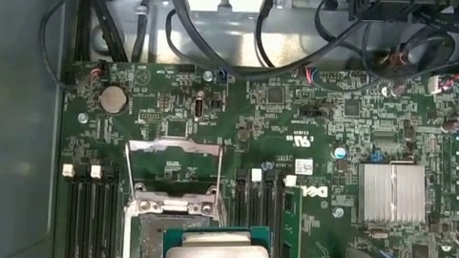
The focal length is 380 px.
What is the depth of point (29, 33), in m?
0.237
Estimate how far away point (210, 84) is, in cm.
29.0
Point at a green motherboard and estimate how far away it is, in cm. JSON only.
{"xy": [299, 161], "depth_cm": 28.4}
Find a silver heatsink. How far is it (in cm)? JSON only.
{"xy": [392, 188], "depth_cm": 27.1}
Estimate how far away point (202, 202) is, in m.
0.276
